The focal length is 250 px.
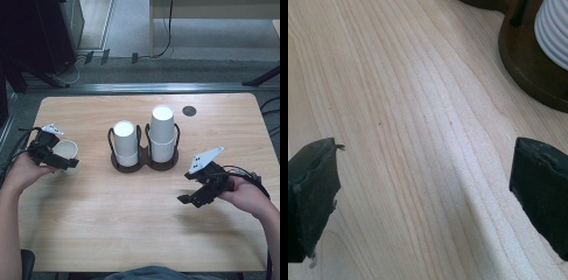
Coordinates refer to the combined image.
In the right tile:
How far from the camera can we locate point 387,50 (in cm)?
19.0

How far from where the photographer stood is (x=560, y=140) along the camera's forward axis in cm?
16.4

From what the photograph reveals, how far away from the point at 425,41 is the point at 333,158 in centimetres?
13.6

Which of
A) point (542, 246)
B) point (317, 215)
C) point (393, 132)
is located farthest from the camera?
point (393, 132)

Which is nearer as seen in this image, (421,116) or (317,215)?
(317,215)

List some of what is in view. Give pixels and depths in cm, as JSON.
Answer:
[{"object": "dark wooden holder", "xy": [559, 76], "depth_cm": 16.7}]

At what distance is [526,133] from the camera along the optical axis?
165 millimetres

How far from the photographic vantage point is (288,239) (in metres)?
0.065

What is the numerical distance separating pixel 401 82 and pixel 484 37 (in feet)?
0.233

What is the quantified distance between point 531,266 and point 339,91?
6.30 inches

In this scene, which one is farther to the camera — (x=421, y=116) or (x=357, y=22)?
(x=357, y=22)

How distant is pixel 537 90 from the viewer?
0.167 m

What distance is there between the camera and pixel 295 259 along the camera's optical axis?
67 millimetres

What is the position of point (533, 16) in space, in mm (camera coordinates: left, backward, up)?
(-73, -184, 86)

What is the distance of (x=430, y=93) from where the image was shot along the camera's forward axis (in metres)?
0.176

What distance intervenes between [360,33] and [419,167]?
4.68 inches

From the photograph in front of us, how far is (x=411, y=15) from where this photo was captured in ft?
0.662

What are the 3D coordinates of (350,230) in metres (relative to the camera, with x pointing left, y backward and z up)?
(0.045, -0.143, -0.053)
